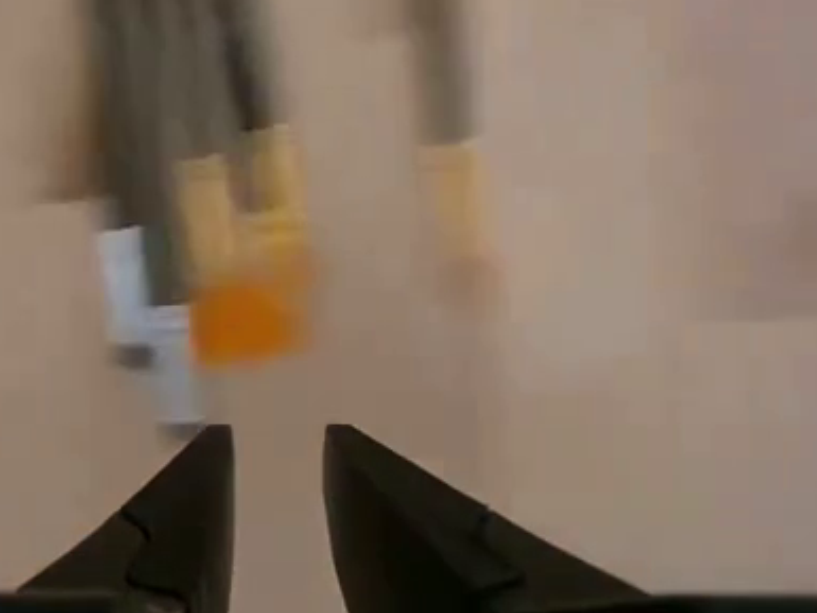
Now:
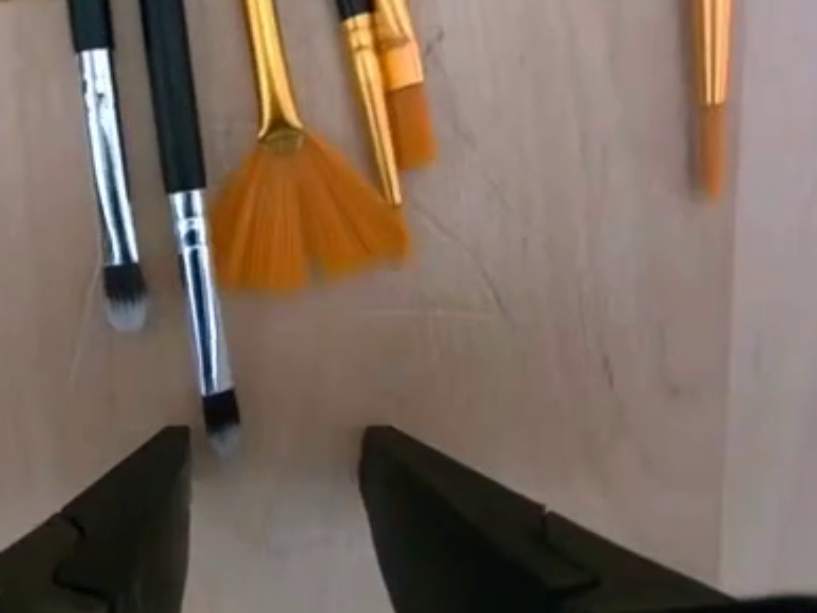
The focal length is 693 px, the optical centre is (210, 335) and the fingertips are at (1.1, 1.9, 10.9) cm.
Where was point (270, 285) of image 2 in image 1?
[223, 356]
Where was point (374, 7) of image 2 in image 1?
[276, 205]
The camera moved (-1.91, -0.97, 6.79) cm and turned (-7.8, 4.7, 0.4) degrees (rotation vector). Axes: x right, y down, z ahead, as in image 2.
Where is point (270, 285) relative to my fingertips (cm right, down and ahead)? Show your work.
Same point in image 1: (223, 356)
Lens distortion: small
Corrected for the turn = (223, 356) rotated by (7.8, -4.7, -0.4) degrees = (166, 261)
Disparity in x = 166 - 270 = -104 px
Pixels from centre = 166 - 210 = -44 px
Depth = (focal length * move right - pixels from centre * move ahead) / disparity = (693 * (-1.91) - (-44) * 6.79) / (-104) = (-1323.63 - (-298.76)) / (-104) = -1024.87 / (-104) = 9.9 cm
Right of the camera = (x - centre x) * depth / focal length = (270 - 210) * 9.9 / 693 = 0.9 cm
Down from the camera = (y - centre y) * depth / focal length = (285 - 335) * 9.9 / 693 = -0.7 cm
Offset = (right, down, depth) - fingertips = (0.9, -0.7, 9.9) - (1.1, 1.9, 10.9) = (-0.2, -2.6, -1.0) cm
Is that point where the fingertips would close? no
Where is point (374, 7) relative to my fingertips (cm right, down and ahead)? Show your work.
Same point in image 1: (276, 205)
Lens distortion: small
Corrected for the turn = (276, 205) rotated by (7.8, -4.7, -0.4) degrees = (219, 105)
Disparity in x = 219 - 374 = -155 px
Pixels from centre = 219 - 210 = 9 px
Depth = (focal length * move right - pixels from centre * move ahead) / disparity = (693 * (-1.91) - 9 * 6.79) / (-155) = (-1323.63 - 61.11) / (-155) = -1384.74 / (-155) = 8.9 cm
Right of the camera = (x - centre x) * depth / focal length = (374 - 210) * 8.9 / 693 = 2.1 cm
Down from the camera = (y - centre y) * depth / focal length = (7 - 335) * 8.9 / 693 = -4.2 cm
Offset = (right, down, depth) - fingertips = (2.1, -4.2, 8.9) - (1.1, 1.9, 10.9) = (1.0, -6.1, -2.0) cm
Is that point where the fingertips would close? no
